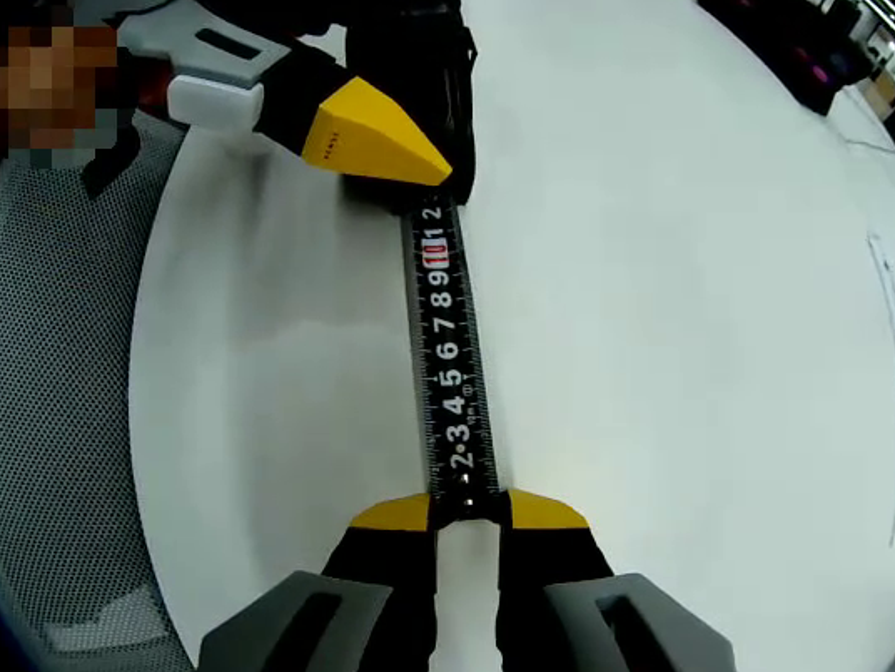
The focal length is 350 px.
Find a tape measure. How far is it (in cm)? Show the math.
Location: (450, 375)
Edges: (415, 364), (480, 356)
Span in the image = sqrt((480 - 415)**2 + (364 - 356)**2) = 65 px
True span ~ 2.3 cm
Distance = focal length * true span / span in the image = 350 * 2.3 / 65 = 12.4 cm
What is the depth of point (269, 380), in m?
0.14
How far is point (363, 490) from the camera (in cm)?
12.6
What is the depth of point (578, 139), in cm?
16.4
